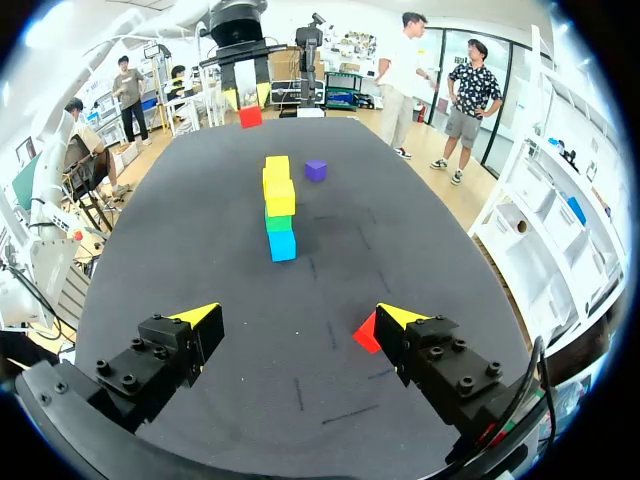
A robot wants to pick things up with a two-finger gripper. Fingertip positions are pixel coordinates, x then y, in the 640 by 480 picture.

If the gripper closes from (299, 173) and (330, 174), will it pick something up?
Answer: Yes

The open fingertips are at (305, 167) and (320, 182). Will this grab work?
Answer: Yes

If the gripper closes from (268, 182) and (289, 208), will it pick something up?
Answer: No

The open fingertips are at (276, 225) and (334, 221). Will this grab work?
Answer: No

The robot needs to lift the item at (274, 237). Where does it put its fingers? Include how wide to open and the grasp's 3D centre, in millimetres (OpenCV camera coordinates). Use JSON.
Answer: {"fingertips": [[258, 200], [300, 196]], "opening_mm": 54, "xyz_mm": [-35, -44, 259]}

